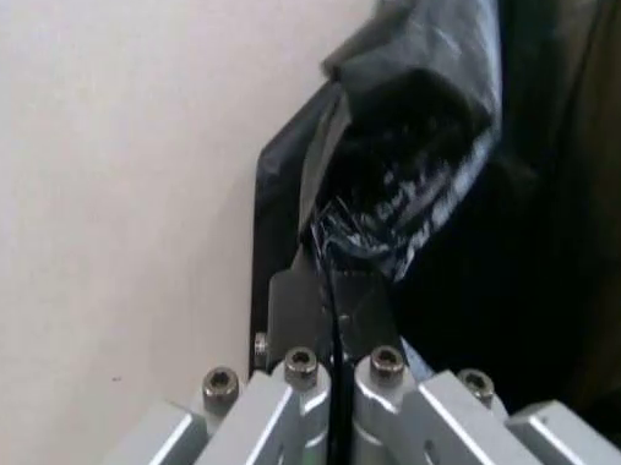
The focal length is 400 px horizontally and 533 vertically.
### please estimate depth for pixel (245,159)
approximately 26.9 centimetres

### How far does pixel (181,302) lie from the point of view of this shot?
approximately 29.4 centimetres

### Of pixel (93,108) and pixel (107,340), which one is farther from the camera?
pixel (107,340)

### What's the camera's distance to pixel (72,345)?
approximately 28.4 centimetres

